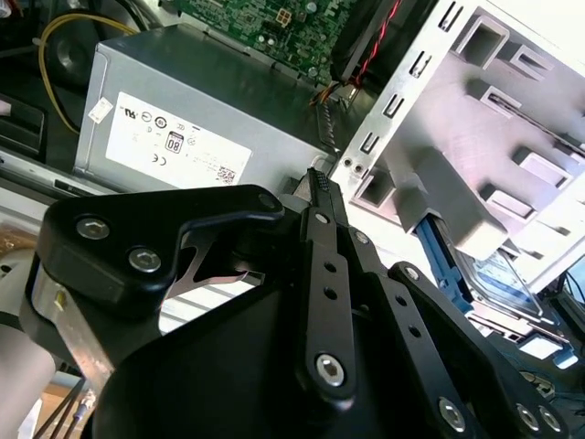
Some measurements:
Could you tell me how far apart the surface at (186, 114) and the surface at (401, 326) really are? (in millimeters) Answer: Approximately 164 mm.
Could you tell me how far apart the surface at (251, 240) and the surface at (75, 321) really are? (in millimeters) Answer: Approximately 51 mm.
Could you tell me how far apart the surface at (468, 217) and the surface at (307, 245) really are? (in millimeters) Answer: Approximately 200 mm.
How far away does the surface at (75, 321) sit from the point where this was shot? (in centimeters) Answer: Approximately 7.3 cm.
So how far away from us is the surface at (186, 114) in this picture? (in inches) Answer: Approximately 7.8 in.
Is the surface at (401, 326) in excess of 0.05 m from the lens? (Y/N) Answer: Y.
